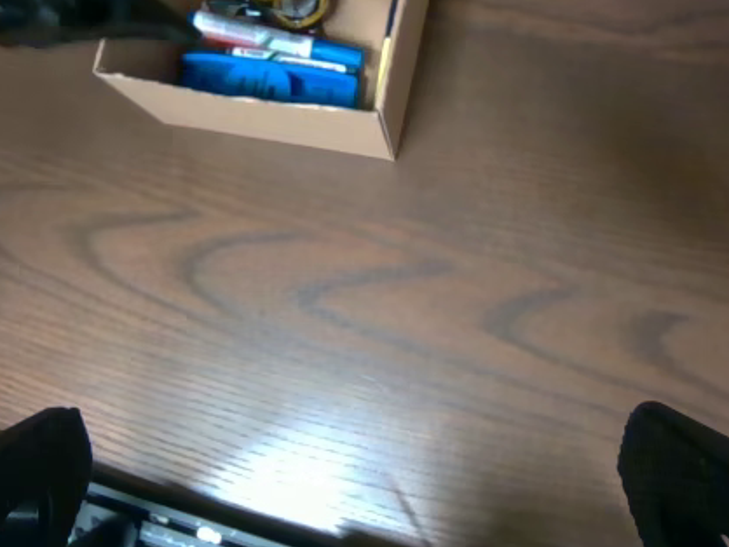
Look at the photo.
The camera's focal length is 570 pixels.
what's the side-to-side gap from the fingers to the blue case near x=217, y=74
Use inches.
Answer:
4.1 left
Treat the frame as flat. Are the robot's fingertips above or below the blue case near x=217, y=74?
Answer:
below
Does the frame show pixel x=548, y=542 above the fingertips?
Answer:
no
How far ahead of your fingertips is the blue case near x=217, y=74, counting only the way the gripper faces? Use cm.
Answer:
37.2
